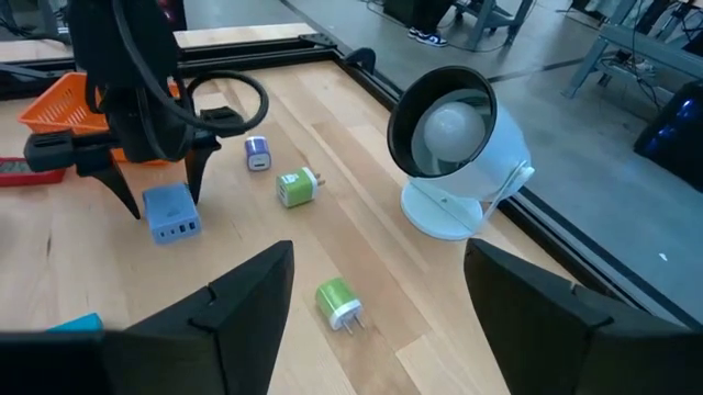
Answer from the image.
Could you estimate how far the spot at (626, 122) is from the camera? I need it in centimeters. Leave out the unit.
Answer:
265.5
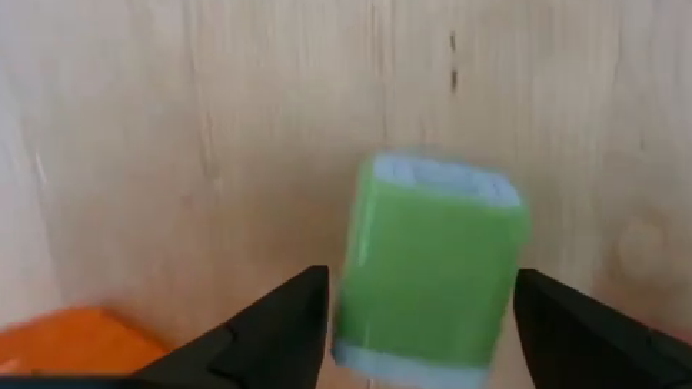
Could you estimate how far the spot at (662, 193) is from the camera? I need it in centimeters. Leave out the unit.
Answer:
10.0
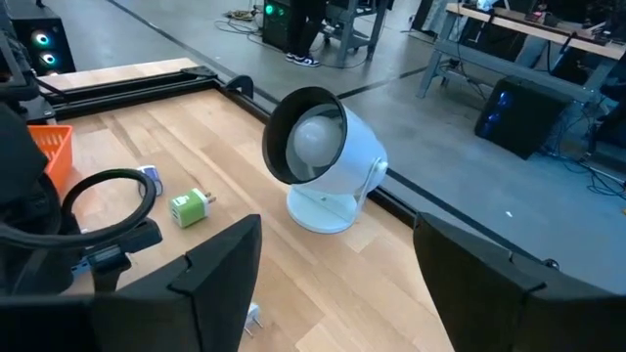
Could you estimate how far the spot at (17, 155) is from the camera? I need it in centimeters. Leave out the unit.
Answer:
17.5
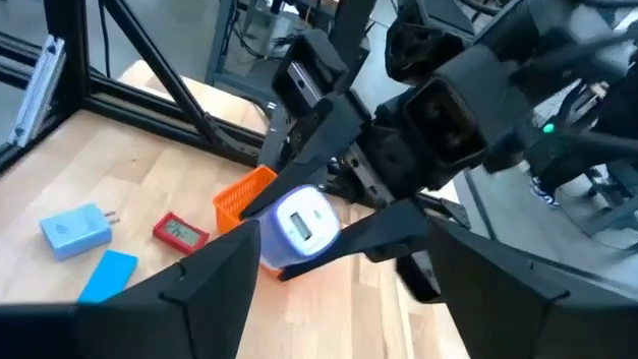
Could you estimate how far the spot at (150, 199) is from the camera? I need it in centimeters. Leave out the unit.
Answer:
45.2
